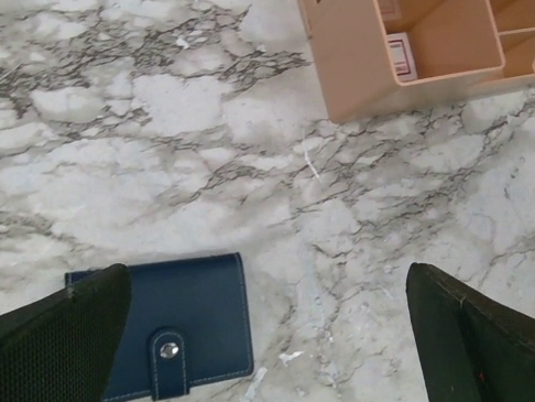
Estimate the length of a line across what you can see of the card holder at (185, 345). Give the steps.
Real span ≈ 7.8 cm
Edge pixels: (164, 263), (180, 395)
Apparent span = √((180 - 164)² + (395 - 263)²) = 133 px
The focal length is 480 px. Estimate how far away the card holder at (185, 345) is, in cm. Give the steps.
Depth = focal length × real span / apparent span = 480 × 7.8 / 133 = 28.2 cm
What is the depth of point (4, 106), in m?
0.279
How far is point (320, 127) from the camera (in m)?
0.349
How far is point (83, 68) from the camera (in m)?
0.295
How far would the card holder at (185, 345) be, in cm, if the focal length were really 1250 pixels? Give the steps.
Depth = focal length × real span / apparent span = 1250 × 7.8 / 133 = 73.3 cm
